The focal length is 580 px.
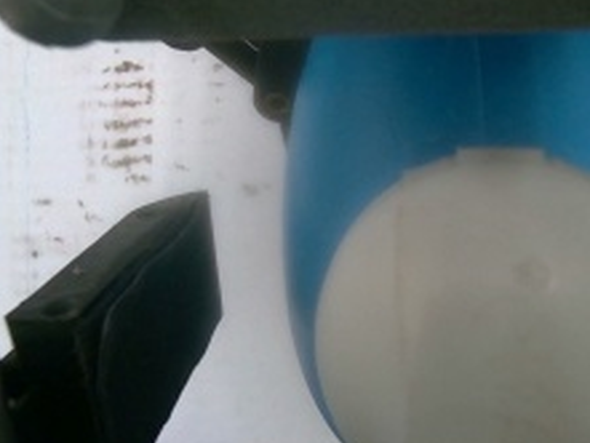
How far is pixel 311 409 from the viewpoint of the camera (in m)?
0.351

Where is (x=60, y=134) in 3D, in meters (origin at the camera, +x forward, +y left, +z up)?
(0.374, 0.138, 0.052)

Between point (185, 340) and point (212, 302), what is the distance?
0.58 inches

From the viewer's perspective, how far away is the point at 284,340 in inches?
13.86

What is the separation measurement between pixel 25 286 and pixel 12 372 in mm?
317

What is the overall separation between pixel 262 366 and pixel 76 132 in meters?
0.180

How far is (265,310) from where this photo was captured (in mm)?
353

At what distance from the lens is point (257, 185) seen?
0.351 metres

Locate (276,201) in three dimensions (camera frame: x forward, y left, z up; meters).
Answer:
(0.350, 0.010, 0.012)

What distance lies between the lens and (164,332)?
10.7cm

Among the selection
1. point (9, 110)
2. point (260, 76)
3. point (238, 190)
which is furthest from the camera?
point (9, 110)

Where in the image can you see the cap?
[508, 321]

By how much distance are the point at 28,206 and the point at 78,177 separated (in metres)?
0.036

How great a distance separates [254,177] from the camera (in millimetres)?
351

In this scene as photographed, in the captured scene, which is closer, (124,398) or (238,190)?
(124,398)

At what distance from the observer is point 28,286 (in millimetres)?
382

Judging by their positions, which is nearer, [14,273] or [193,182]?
[193,182]

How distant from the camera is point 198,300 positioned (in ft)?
0.397
